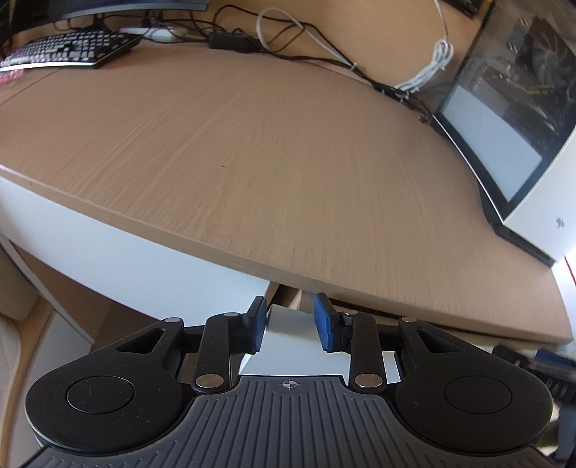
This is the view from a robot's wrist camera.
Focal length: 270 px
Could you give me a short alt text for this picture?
A tilted view across a mostly bare brown desk with cables and a keyboard along its far side and black gripper jaws in the foreground.
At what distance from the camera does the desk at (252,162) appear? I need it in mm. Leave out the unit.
211
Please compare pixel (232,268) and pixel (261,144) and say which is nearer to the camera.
pixel (232,268)
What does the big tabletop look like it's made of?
It looks like wood or a wood-effect laminate, with a fine light brown grain.
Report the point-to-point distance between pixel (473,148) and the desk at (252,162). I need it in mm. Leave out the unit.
378
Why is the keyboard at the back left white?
It isn't white; the keyboard at the back left is black.
